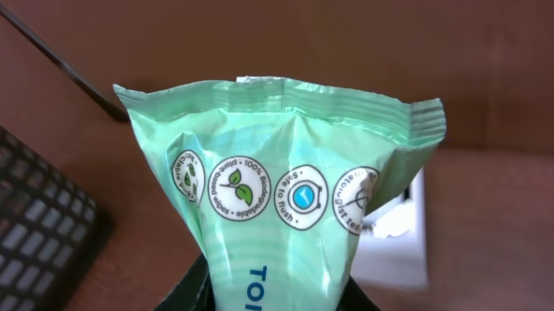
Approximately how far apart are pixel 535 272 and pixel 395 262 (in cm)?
10.2

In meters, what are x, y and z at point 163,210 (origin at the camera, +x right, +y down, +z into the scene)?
(-0.172, 0.084, 0.453)

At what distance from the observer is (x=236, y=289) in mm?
68

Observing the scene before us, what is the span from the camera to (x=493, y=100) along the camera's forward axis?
251mm

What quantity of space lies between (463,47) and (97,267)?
51.7 centimetres

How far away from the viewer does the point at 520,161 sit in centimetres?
28.5

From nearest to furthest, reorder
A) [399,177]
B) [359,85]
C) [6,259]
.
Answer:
[399,177], [359,85], [6,259]

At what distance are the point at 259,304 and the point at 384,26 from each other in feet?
0.77

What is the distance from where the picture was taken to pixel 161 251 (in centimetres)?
40.4

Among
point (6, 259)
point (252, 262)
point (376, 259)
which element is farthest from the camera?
point (6, 259)

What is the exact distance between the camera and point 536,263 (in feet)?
0.78

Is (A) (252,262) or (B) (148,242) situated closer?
(A) (252,262)

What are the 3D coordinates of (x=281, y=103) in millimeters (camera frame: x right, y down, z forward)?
(1, -14, 83)

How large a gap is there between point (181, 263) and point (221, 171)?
35.1 cm

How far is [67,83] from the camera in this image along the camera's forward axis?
73.5 cm

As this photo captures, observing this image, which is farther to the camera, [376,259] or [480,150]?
[480,150]

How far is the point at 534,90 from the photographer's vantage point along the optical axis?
0.23 metres

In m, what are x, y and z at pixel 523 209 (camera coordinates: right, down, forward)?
(0.211, 0.047, 0.264)

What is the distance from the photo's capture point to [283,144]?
7.5 centimetres

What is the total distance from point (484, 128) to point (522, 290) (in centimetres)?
13.3

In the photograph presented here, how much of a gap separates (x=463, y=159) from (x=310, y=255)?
304 mm

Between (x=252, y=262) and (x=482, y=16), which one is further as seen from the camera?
(x=482, y=16)

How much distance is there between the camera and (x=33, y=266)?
368 millimetres
